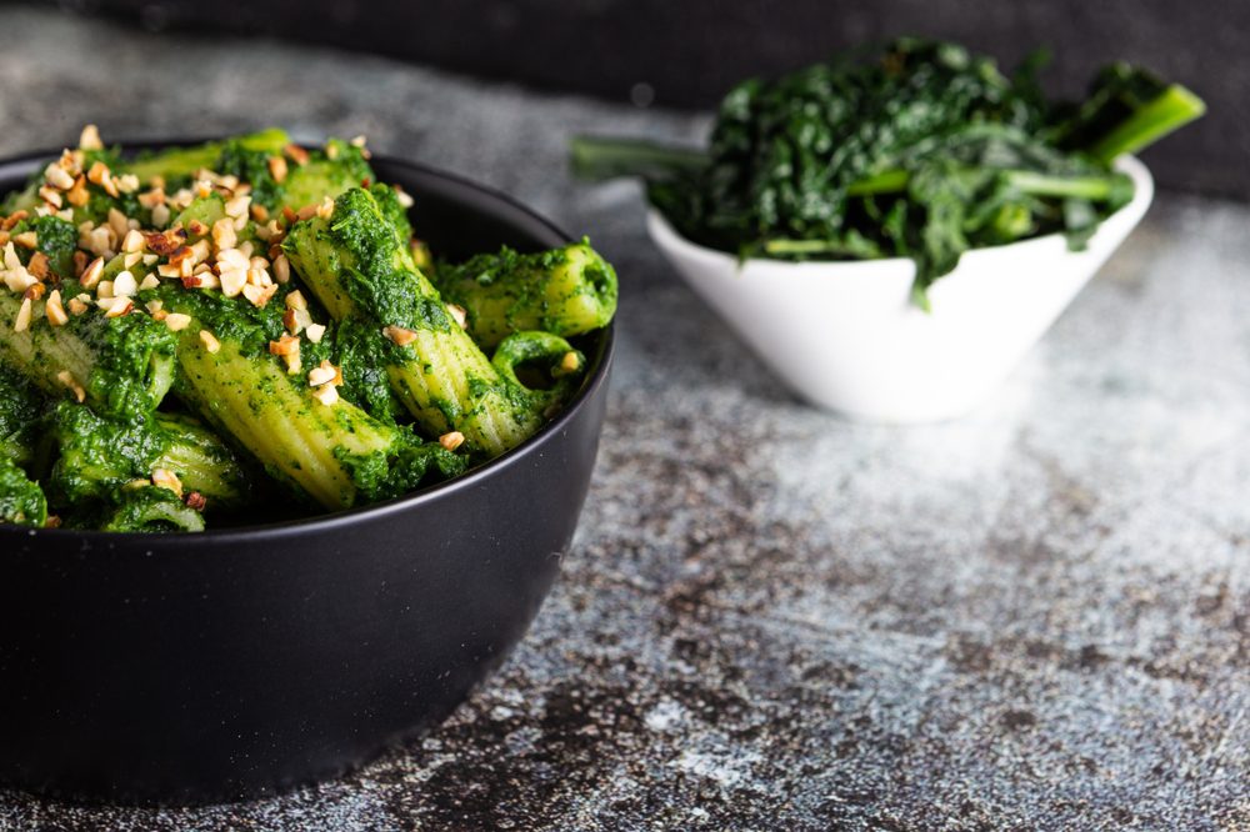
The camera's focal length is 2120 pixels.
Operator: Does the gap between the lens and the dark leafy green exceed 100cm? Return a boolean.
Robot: False
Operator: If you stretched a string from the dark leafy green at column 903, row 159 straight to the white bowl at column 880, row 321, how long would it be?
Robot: 4.4cm
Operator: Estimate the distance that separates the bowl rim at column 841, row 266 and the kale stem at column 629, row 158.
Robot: 10.4cm
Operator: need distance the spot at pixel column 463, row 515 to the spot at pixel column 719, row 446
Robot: 14.2cm
